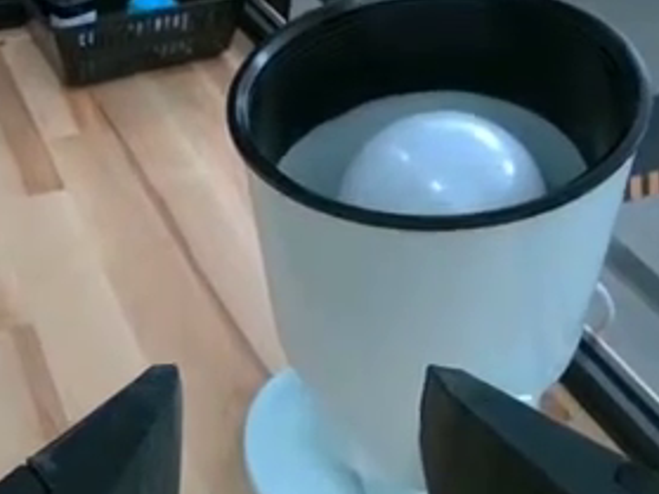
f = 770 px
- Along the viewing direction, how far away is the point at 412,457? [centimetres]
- Depth: 25.3cm.
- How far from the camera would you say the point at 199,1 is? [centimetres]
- About 53.0cm from the camera.
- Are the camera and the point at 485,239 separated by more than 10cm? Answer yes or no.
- yes
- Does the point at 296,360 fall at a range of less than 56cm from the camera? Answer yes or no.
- yes
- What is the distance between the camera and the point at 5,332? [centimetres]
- It's 35.9cm away.
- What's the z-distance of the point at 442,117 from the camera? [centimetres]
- Somewhere near 21.6cm.
